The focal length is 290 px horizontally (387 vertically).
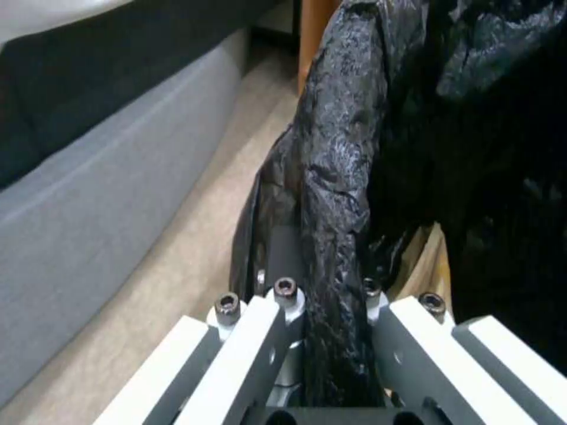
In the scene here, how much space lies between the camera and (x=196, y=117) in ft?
1.95

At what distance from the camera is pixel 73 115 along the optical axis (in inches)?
14.29

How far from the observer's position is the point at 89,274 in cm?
41.0

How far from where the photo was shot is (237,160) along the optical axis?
702 millimetres

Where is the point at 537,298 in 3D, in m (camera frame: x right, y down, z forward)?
(0.175, 0.044, 0.199)

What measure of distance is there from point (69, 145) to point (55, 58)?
8.7cm

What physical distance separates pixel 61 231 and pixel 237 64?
2.044 ft

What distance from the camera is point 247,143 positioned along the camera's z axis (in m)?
0.75

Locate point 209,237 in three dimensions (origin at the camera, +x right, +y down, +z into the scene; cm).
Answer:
(-14.2, 3.2, 54.7)

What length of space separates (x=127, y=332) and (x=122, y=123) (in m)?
0.23

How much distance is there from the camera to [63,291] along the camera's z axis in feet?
1.25

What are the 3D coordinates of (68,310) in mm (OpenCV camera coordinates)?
(-297, 99, 393)

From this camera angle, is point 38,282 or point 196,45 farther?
point 196,45

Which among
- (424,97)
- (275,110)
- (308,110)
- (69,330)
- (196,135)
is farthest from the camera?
(275,110)

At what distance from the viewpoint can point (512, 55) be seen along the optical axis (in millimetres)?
148

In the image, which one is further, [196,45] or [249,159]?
[249,159]

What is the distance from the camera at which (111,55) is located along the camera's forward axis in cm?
38.2

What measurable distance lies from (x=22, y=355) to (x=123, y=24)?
339mm

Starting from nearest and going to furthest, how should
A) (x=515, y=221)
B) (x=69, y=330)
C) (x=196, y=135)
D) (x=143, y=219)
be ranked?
(x=515, y=221) → (x=69, y=330) → (x=143, y=219) → (x=196, y=135)

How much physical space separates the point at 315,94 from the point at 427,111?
88mm

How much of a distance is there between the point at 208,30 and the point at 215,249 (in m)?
0.33

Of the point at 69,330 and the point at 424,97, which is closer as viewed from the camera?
the point at 424,97

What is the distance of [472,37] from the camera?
0.15 metres
